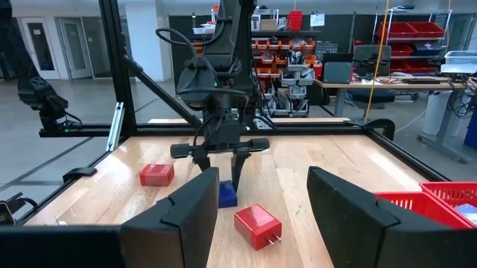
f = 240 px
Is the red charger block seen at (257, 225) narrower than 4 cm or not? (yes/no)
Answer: No.
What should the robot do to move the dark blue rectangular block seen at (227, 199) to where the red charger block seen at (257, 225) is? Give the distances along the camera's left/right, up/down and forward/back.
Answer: 4.6 cm right; 1.3 cm down; 8.5 cm back.
